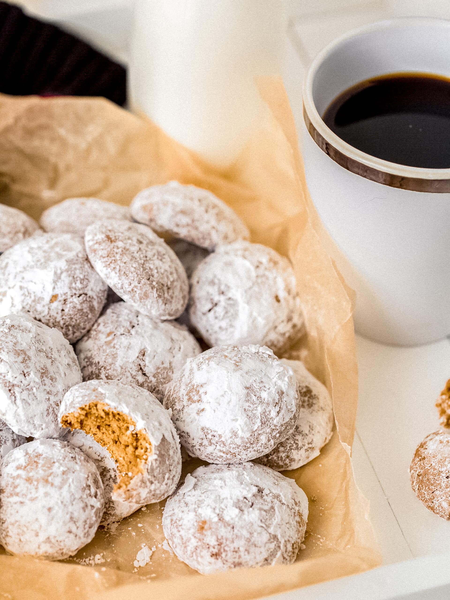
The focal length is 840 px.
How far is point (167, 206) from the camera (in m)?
0.292
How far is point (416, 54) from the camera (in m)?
0.277
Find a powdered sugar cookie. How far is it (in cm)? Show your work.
Location: (236, 518)
Endpoints: (163, 523), (306, 513)
Size in pixels = sqrt((306 - 163)^2 + (523 - 513)^2) = 143 px
Physical size: about 4.1 cm
Distance = focal length * physical size / size in pixels = 840 * 4.1 / 143 = 24.1 cm
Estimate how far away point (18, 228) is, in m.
0.298
